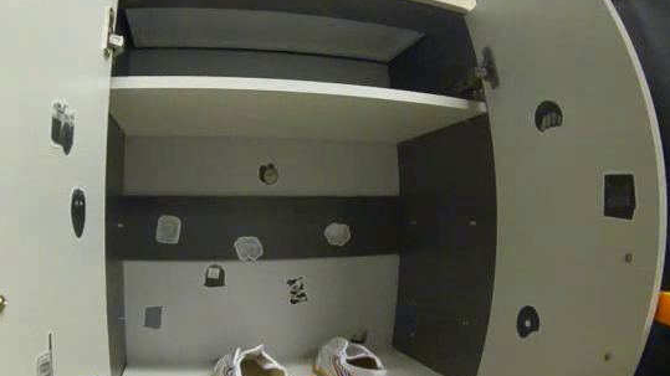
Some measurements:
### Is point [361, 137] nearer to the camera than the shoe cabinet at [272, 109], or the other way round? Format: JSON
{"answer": "shoe cabinet at [272, 109]"}

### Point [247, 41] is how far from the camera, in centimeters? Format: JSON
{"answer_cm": 62.9}

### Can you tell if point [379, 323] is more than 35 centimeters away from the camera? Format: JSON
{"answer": true}

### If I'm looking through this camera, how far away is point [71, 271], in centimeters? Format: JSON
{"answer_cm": 21.6}

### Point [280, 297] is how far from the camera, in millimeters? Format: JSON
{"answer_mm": 646}

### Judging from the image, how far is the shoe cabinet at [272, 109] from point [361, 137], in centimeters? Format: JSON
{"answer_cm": 22.1}

